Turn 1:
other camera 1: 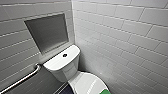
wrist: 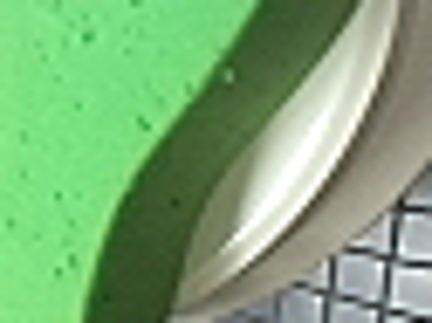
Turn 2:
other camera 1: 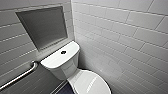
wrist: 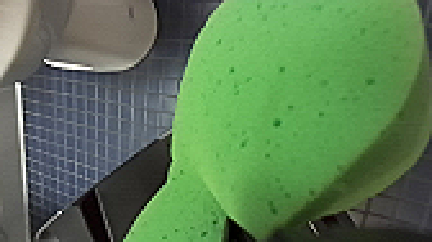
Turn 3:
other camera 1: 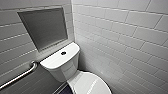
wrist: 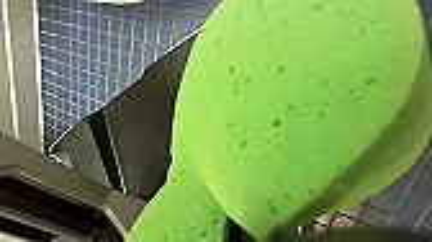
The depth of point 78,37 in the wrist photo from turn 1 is 6.2 inches.
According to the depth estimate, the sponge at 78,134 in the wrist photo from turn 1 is 6.2 inches from the camera.
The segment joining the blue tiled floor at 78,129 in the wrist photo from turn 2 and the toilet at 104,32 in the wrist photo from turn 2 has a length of 18.2 inches.
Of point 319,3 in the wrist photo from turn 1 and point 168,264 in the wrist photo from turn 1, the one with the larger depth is point 168,264 in the wrist photo from turn 1.
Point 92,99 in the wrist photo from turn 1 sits 6.1 inches from the camera.
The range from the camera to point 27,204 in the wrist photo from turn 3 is 10.5 inches.
